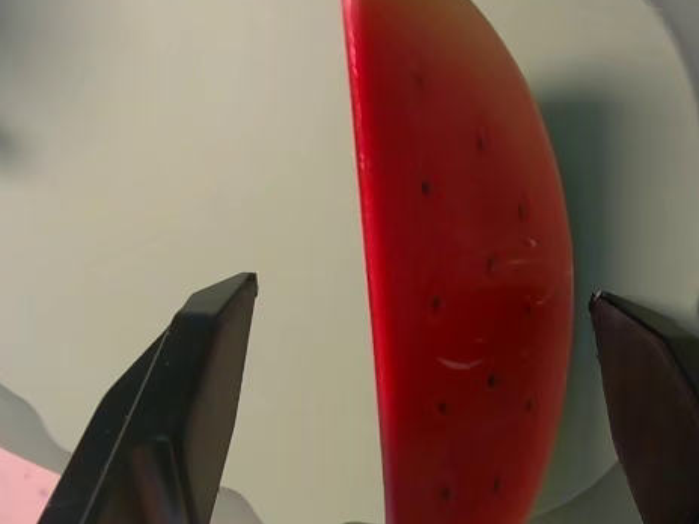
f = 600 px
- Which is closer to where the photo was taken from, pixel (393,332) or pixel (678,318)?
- Pixel (393,332).
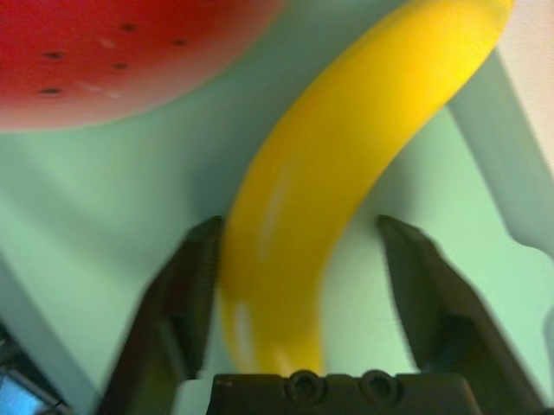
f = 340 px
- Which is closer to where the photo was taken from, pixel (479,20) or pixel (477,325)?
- Pixel (477,325).
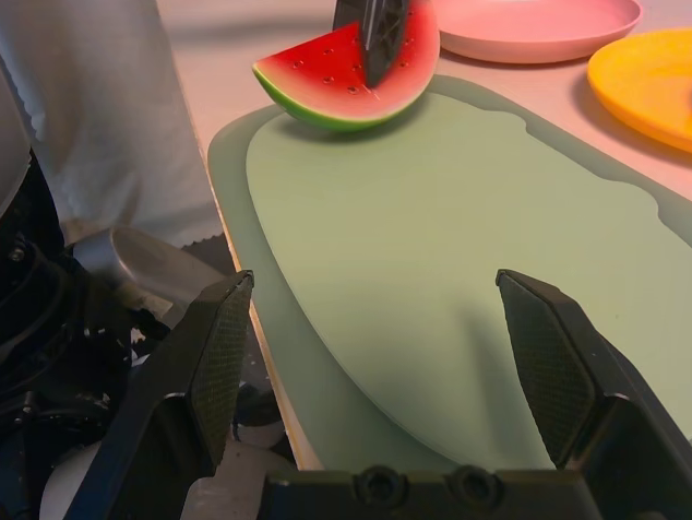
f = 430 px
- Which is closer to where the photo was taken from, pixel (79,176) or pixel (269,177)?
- Pixel (269,177).
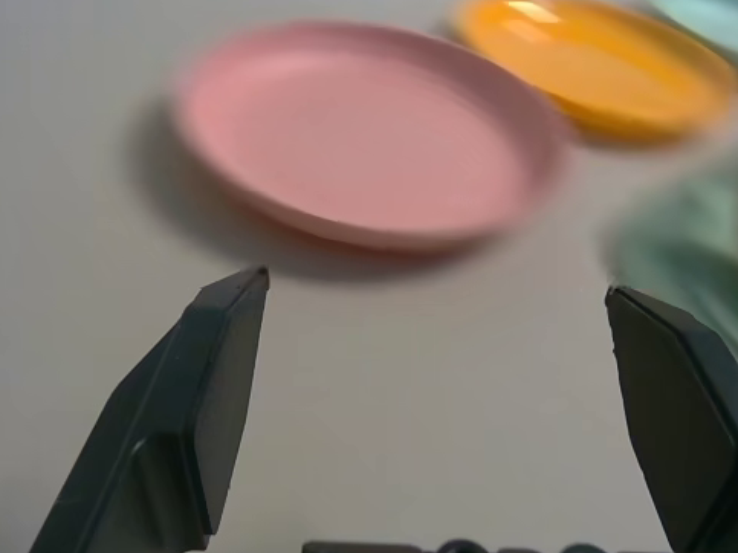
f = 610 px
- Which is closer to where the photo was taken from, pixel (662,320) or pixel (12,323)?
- Pixel (662,320).
